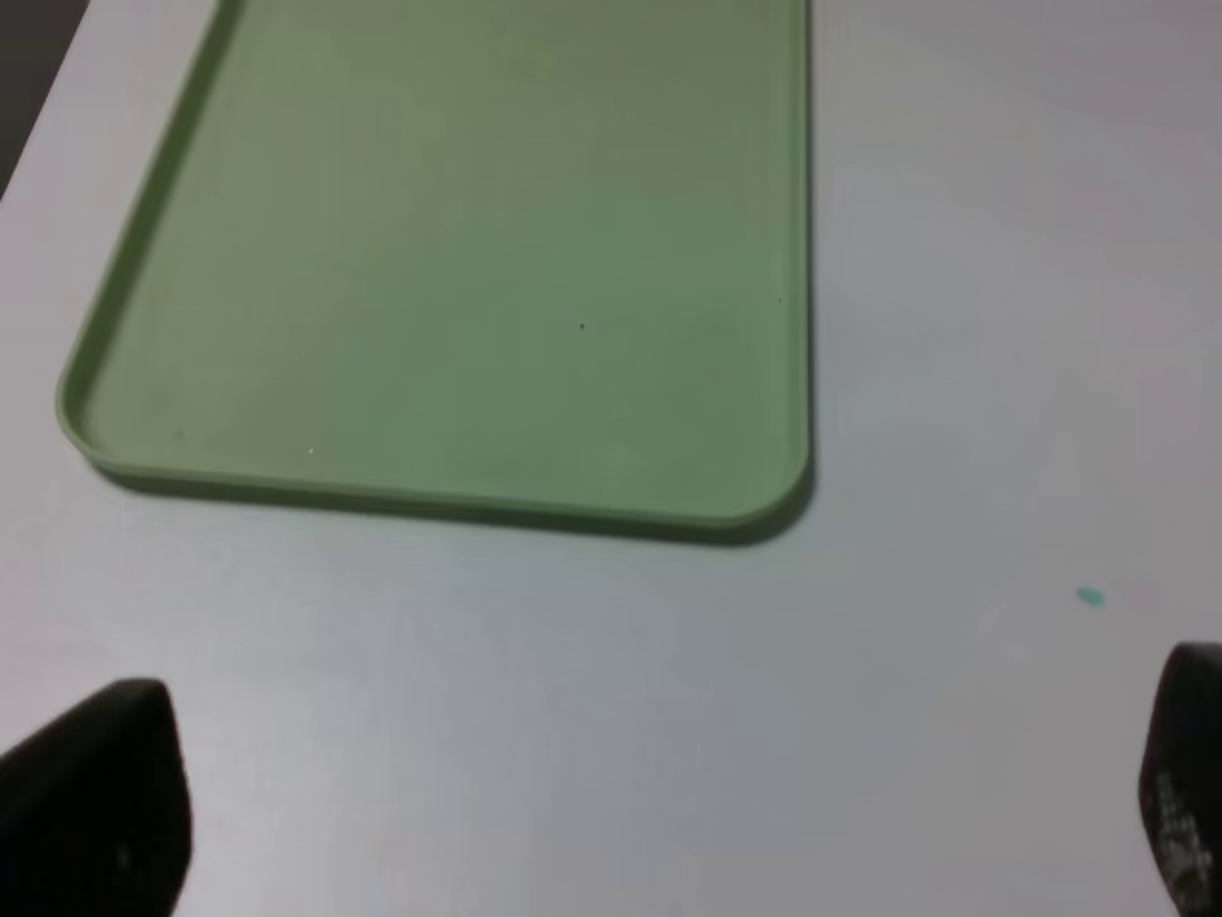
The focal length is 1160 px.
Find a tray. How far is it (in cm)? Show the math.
Location: (478, 249)
Edges: (107, 271), (810, 271)
Size in the image = 810 - 107 = 703 px
Physical size: about 26.3 cm
Depth = focal length * physical size / size in the image = 1160 * 26.3 / 703 = 43.4 cm
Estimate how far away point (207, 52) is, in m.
0.501
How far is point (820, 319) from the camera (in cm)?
44.0
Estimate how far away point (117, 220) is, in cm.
45.2
